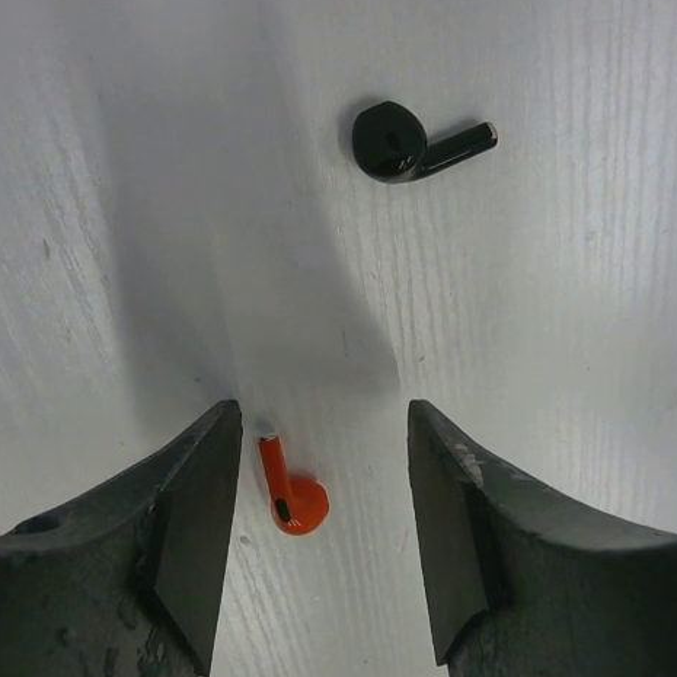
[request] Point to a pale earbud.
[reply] Pale earbud not visible
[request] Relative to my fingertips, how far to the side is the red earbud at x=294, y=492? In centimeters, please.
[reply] 0.8 cm left
